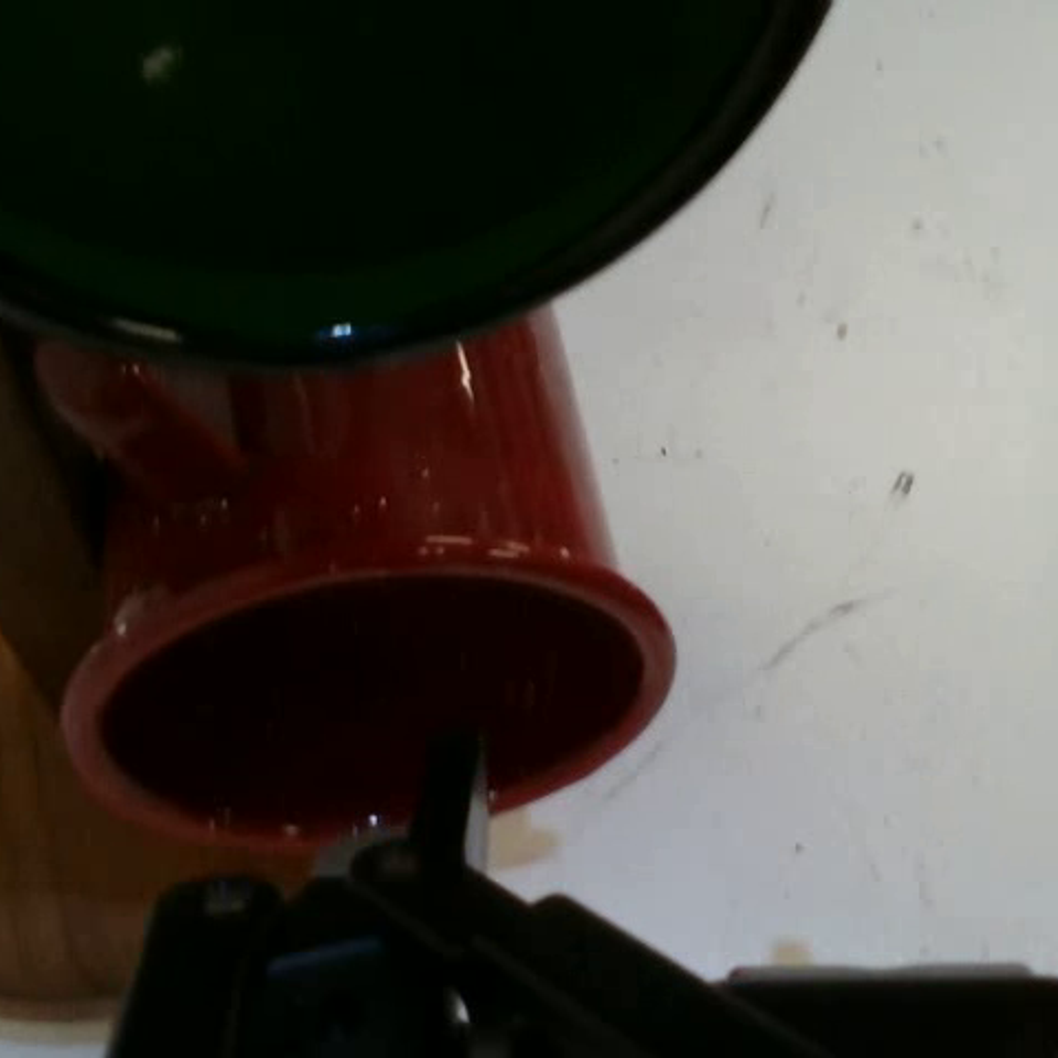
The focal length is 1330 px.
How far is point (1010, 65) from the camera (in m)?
0.423
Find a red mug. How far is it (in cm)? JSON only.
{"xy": [362, 560], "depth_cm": 18.2}
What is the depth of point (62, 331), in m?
0.125
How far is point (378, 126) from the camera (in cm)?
12.7
